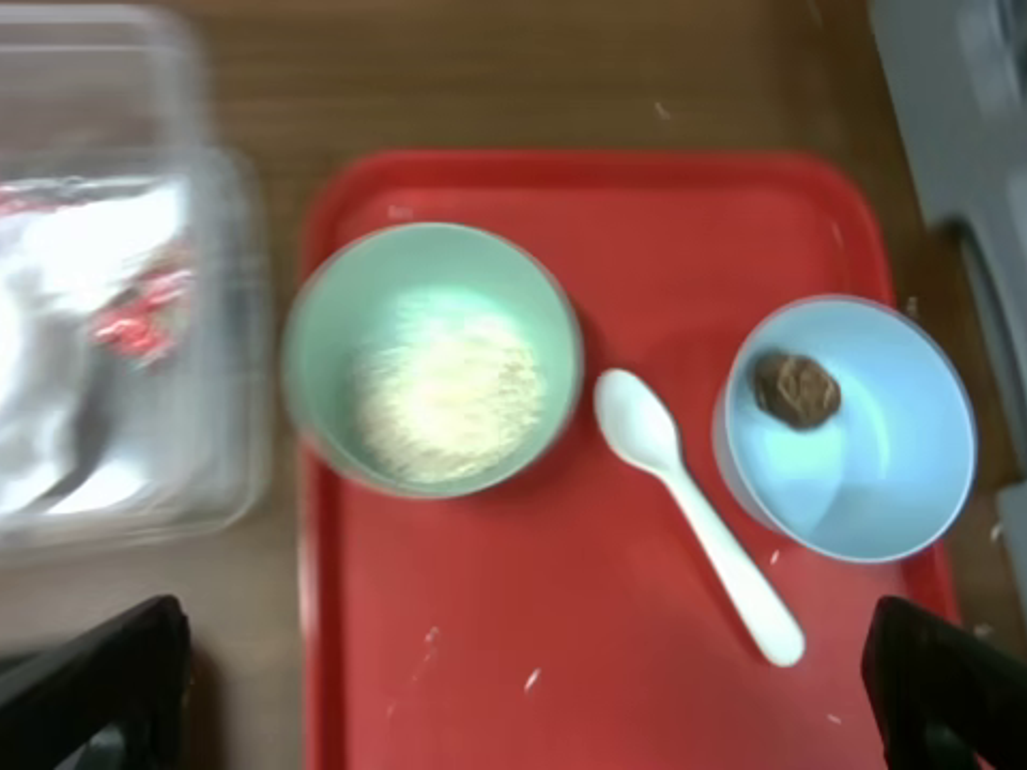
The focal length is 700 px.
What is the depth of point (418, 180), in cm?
35.6
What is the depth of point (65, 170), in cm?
32.6
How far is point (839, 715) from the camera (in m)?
0.323
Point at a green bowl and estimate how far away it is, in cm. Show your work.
Position in the image: (411, 259)
Endpoints: (283, 360), (580, 360)
Size in the image = 580 - 283 = 297 px
True size ≈ 12.5 cm
Depth = focal length × true size / size in the image = 700 × 12.5 / 297 = 29.5 cm
